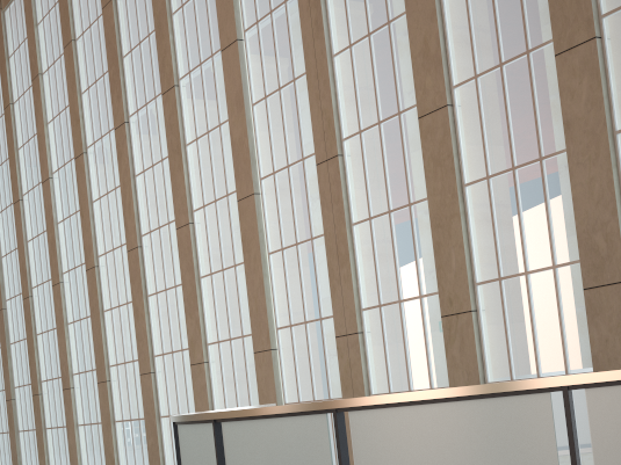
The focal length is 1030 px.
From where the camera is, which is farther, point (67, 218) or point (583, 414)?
point (67, 218)

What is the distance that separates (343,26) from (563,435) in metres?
9.22

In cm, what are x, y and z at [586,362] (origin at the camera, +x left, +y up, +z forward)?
(-412, -193, 1515)

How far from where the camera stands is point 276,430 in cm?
1048

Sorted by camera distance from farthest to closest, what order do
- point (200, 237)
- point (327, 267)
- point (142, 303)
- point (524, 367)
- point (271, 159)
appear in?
point (142, 303) > point (200, 237) > point (271, 159) > point (327, 267) > point (524, 367)

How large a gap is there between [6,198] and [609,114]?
28848 millimetres

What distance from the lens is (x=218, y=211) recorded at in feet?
81.6

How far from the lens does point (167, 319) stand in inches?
1078

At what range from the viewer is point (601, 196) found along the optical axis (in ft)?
48.5

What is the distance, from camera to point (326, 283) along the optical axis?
826 inches

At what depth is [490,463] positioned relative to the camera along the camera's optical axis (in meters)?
8.56

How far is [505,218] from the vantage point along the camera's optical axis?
655 inches

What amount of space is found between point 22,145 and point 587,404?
104 ft

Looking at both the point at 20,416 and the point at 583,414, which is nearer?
the point at 583,414

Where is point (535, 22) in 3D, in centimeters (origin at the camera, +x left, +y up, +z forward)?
(-344, 318, 1613)

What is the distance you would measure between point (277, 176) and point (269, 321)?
10.4 ft

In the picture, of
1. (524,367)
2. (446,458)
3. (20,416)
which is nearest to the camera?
(446,458)

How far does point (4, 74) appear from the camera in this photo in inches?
1506

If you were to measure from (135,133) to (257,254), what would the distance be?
7.58m

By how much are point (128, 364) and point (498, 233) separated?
52.1 ft

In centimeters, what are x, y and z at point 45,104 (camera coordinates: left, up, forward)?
(878, 418, 3492)

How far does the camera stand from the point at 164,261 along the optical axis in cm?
2750

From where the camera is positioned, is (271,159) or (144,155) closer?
(271,159)
